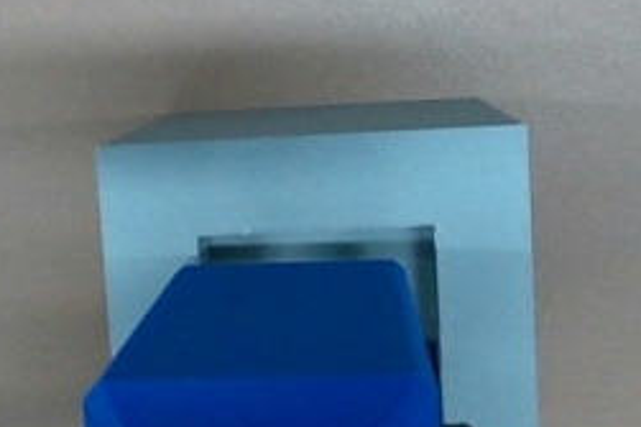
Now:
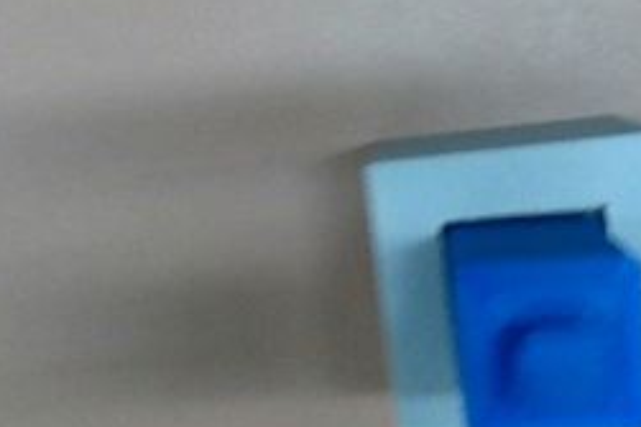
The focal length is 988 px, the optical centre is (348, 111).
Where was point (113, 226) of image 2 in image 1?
out of view
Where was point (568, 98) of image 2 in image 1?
[421, 74]
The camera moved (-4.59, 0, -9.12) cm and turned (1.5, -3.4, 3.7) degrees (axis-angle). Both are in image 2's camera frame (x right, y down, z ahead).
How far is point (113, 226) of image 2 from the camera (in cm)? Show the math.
Same point in image 1: out of view, so can't triangulate
Depth by eye ≈ 38.9 cm
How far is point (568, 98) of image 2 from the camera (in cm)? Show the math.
Same point in image 1: (421, 74)
Lens distortion: small
With the camera's turn undone = (421, 74) rotated by (-1.5, 3.4, -3.7) degrees = (478, 93)
Parallax in x = 478 - 568 = -90 px
Pixels from centre = 478 - 348 = 130 px
Depth = (focal length * move right - pixels from centre * move ahead) / parallax = (988 * (-4.59) - 130 * (-9.12)) / (-90) = (-4534.92 - (-1185.6)) / (-90) = -3349.32 / (-90) = 37.2 cm
